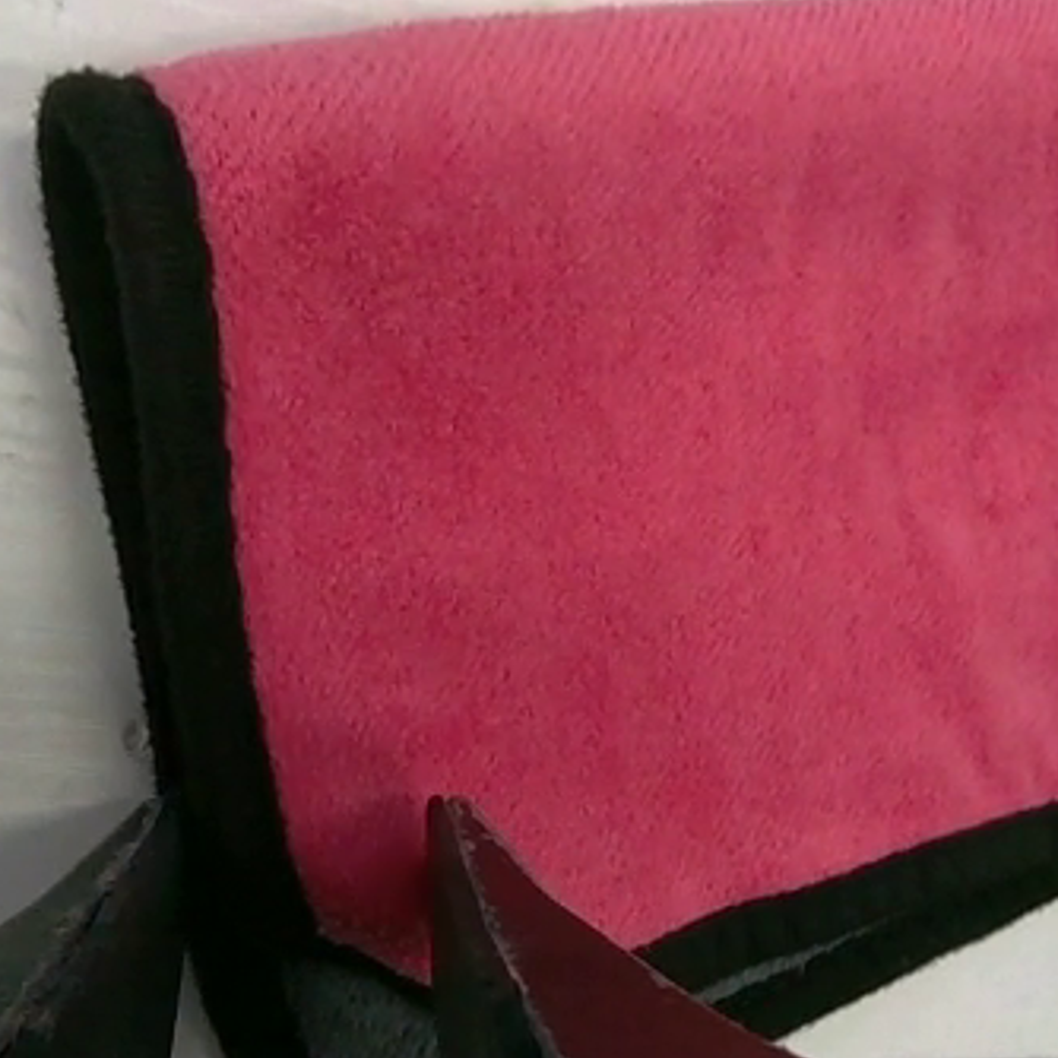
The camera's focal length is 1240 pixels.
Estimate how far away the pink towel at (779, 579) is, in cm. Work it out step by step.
Physical size ~ 14.4 cm
Opposite edges: (696, 8), (840, 998)
Size in pixels = sqrt((840 - 696)**2 + (998 - 8)**2) = 1000 px
Depth = focal length * physical size / size in pixels = 1240 * 14.4 / 1000 = 17.9 cm
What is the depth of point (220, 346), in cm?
13.8
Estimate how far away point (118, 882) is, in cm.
11.2
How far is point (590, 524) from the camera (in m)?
0.161
